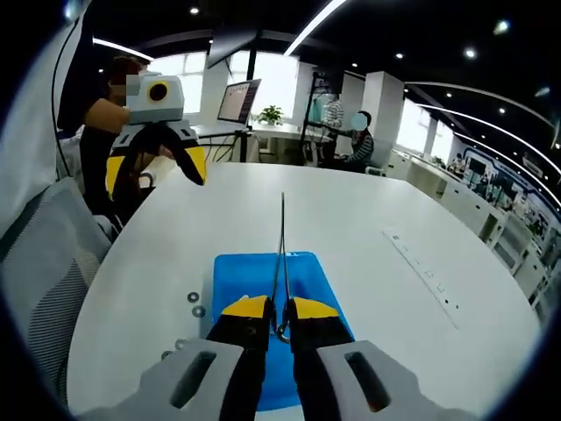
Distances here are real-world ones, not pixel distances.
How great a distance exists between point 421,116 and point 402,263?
19.656ft

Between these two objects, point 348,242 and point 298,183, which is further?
point 298,183

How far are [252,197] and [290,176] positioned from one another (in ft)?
0.725

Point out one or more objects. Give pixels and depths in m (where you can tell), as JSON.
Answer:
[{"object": "thin tweezers", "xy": [281, 241]}, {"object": "blue container", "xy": [241, 272], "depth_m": 0.212}]

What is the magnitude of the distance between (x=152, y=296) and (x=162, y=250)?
0.092 meters

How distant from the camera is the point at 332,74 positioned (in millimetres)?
1375

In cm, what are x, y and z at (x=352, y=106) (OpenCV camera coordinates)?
(178.7, -272.0, 384.7)

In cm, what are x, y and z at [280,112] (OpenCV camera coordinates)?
(-1.8, -181.6, 295.2)

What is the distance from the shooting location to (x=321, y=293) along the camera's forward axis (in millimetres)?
190

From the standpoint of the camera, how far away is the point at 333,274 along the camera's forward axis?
0.885 ft

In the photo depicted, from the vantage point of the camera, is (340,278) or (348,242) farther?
(348,242)

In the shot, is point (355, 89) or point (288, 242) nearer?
point (288, 242)

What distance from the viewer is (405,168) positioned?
8.187ft

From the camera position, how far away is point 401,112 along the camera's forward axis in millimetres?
3246

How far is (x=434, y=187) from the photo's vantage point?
244.6 cm

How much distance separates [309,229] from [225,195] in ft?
0.750

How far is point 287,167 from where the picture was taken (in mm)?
719

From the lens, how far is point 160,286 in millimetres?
198
